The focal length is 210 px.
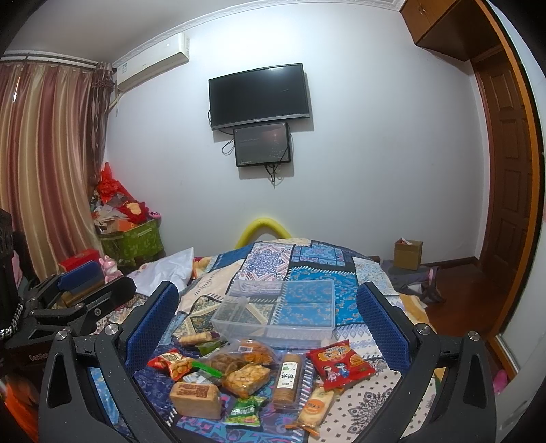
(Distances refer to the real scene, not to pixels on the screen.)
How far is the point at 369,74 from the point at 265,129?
937 mm

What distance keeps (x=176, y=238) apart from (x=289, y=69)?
5.540 ft

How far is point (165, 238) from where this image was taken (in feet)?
6.04

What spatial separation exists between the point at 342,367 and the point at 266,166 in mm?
1393

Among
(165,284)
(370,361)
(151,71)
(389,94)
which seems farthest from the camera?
(151,71)

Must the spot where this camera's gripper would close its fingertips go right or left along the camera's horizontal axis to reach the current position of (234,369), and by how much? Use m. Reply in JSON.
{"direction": "left", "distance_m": 0.057}

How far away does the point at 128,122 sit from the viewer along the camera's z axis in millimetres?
1585

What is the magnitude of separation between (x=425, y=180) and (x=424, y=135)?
14.19 inches

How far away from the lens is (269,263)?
2.366ft

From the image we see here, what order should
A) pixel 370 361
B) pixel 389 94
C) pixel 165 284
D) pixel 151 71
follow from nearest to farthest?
pixel 165 284 < pixel 370 361 < pixel 389 94 < pixel 151 71

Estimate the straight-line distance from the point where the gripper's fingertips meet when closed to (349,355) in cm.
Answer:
29.6

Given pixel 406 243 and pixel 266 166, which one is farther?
pixel 266 166

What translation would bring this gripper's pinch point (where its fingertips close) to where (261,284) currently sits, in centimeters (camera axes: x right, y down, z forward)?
(-1.7, 13.0, 46.0)

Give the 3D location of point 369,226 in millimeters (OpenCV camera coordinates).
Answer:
(783, -1, 1474)

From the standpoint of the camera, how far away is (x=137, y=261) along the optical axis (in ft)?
3.95

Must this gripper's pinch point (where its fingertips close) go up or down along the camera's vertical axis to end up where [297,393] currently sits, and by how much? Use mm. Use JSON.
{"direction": "down", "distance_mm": 227}

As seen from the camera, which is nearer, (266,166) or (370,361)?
(370,361)

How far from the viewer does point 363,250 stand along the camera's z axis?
153.7cm

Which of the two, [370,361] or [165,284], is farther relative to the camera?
[370,361]

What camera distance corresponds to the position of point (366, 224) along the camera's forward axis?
1.48 metres

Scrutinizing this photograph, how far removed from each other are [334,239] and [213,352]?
1.39 metres

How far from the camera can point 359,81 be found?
1.17m

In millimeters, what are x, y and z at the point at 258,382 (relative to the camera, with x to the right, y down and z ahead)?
(-13, 258, 280)

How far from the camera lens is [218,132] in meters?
1.48

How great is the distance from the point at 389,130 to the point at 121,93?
2.56 meters

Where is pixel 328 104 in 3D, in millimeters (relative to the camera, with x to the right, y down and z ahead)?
(439, -866, 1280)

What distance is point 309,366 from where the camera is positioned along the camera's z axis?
324 mm
